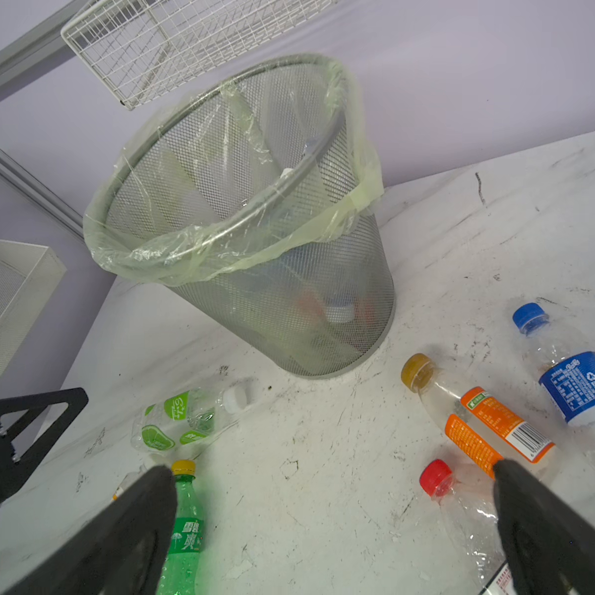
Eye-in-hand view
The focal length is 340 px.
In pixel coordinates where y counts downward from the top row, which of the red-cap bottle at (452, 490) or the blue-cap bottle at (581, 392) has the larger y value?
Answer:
the red-cap bottle
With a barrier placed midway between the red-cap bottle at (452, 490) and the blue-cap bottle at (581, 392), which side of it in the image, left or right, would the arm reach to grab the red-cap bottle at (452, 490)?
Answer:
left
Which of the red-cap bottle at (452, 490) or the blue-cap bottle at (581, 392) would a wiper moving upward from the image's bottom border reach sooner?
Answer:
the red-cap bottle
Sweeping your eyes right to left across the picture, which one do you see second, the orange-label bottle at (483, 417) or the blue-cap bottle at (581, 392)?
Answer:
the orange-label bottle
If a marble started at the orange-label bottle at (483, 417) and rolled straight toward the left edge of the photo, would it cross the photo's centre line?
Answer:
yes
